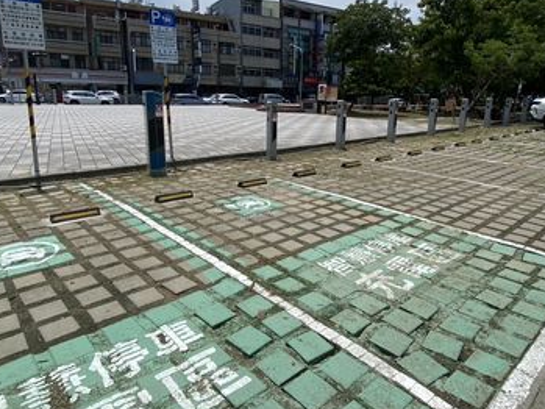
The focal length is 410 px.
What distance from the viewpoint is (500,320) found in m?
2.90

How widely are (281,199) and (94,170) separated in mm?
3614

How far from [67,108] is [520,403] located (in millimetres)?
29887

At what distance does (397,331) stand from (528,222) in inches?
131

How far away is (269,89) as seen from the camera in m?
53.4

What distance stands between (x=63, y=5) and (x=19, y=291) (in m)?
47.8

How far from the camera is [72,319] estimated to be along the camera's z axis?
2.85m

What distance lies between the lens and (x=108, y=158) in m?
8.47

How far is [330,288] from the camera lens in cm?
329

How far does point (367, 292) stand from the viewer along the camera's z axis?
3.22 meters

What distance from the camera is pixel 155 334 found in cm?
267

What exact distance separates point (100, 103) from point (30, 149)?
90.7 feet

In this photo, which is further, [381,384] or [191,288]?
[191,288]

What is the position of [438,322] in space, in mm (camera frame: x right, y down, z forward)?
(1155, 811, 2861)

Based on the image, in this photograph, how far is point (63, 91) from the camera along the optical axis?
139 ft

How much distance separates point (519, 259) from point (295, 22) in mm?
54539

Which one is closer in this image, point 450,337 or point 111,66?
point 450,337

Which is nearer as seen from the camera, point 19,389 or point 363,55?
point 19,389

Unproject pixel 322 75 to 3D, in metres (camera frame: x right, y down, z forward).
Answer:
(7.05, -18.21, 55.91)

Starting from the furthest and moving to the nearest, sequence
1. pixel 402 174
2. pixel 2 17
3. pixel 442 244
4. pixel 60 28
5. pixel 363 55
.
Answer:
pixel 60 28, pixel 363 55, pixel 402 174, pixel 2 17, pixel 442 244

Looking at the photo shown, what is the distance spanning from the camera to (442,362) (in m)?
2.47

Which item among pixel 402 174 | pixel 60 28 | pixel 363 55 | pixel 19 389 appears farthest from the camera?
pixel 60 28

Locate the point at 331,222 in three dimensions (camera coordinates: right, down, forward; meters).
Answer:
(0.71, 0.20, 4.82)
